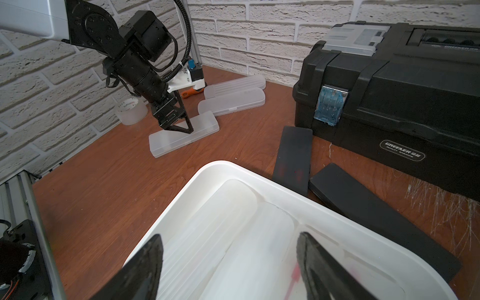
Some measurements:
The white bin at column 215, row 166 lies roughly 23.5 cm from the fingertips.
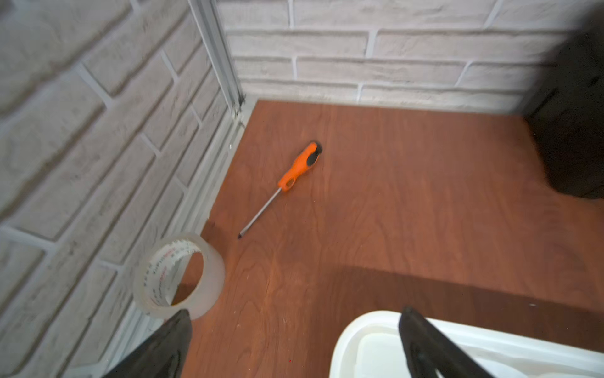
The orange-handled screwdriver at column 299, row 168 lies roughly 28.0 cm from the fingertips.
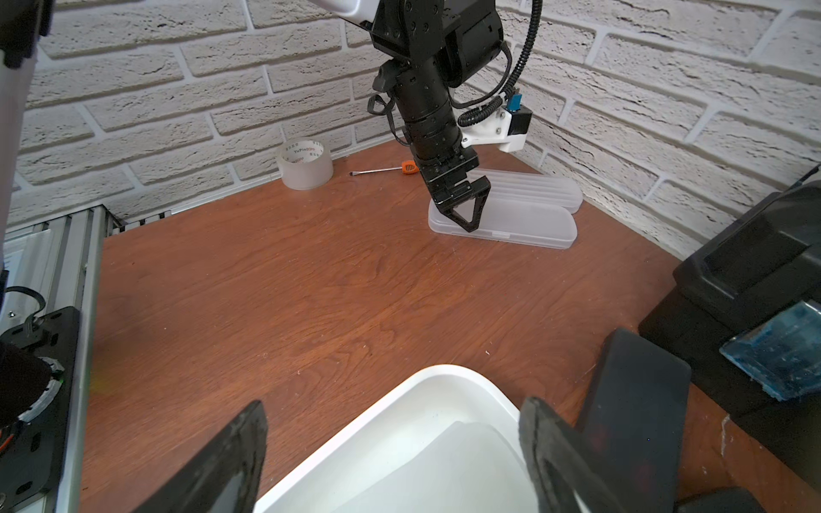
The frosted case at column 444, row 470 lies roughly 17.2 cm from the fingertips.
